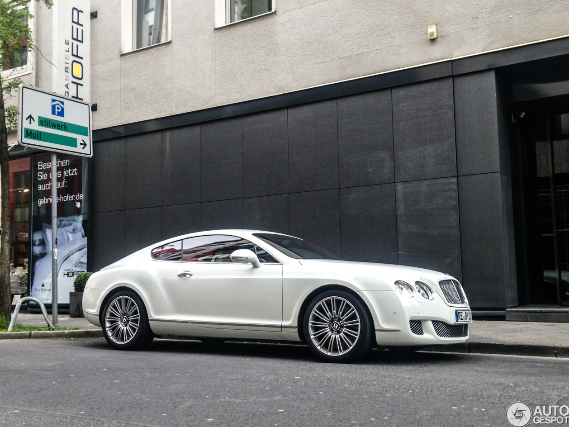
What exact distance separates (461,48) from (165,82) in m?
7.00

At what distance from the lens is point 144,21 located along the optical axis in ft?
52.4

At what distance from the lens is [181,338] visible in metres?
9.80

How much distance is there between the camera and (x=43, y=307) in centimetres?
1021

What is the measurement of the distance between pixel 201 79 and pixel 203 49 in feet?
2.25

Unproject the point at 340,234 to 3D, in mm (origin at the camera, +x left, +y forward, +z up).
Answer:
(-1068, 12135, -399)

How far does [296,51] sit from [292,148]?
6.58 feet

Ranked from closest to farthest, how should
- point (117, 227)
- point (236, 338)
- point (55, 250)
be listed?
point (236, 338)
point (55, 250)
point (117, 227)

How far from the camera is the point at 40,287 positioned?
1683cm

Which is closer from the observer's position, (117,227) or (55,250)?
(55,250)

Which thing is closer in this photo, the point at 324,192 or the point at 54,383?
the point at 54,383

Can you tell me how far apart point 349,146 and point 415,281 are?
19.6 feet

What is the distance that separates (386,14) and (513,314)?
19.2 feet

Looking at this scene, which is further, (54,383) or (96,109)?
(96,109)

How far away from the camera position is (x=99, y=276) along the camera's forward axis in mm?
8307

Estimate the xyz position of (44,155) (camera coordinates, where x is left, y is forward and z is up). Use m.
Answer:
(6.44, 17.16, 1.55)

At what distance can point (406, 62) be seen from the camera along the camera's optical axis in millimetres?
11655

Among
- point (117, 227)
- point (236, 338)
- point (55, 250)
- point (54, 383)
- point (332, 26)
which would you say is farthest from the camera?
point (117, 227)

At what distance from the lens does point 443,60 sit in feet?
36.8

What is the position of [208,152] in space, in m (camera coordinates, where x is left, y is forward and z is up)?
(1.68, 14.08, 1.34)

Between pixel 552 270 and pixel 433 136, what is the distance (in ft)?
10.4

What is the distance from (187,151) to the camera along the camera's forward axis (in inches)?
568

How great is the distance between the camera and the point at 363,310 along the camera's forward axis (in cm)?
638
